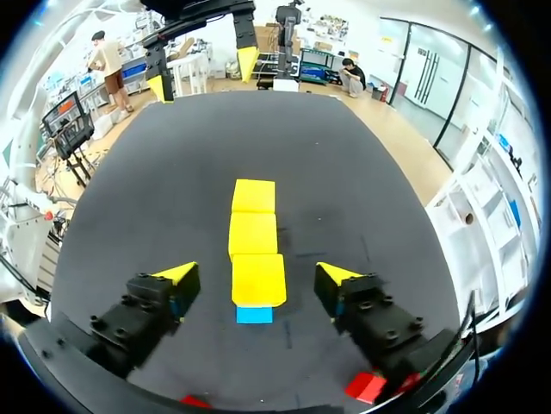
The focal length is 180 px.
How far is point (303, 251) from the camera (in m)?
0.203
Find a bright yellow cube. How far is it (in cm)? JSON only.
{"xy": [253, 230], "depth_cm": 11.7}
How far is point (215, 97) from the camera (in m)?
0.476
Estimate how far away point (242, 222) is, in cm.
12.0
